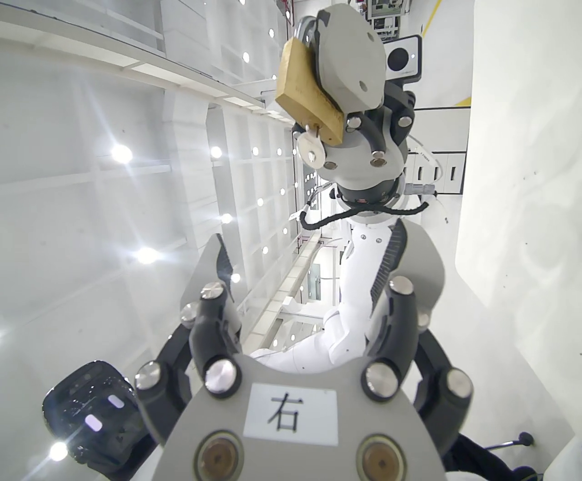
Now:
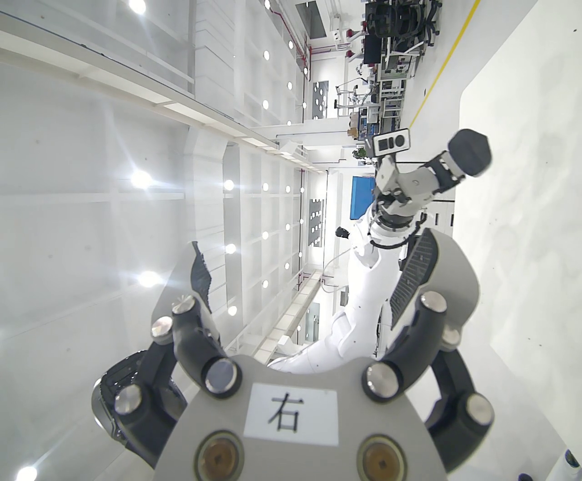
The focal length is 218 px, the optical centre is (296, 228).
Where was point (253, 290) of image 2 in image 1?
[254, 257]
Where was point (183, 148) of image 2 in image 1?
[161, 115]
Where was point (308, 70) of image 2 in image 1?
[291, 13]
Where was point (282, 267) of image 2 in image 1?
[280, 232]
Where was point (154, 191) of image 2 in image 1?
[138, 165]
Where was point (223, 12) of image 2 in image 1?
out of view
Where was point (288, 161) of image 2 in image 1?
[276, 121]
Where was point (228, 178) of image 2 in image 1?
[215, 145]
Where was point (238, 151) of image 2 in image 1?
[221, 114]
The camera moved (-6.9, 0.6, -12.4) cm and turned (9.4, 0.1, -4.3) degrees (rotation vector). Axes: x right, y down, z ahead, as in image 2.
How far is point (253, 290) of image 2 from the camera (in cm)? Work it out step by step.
Match in image 1: (254, 257)
Lens distortion: small
Corrected for the turn = (254, 257) rotated by (-9.4, -0.1, 4.3) degrees = (249, 291)
Disparity in x = 249 − 253 = -4 px, too small to triangulate
Depth by eye ≈ 539.0 cm
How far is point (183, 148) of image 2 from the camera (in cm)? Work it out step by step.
Match in image 1: (161, 115)
Lens distortion: too large to triangulate
Depth by eye ≈ 343.4 cm
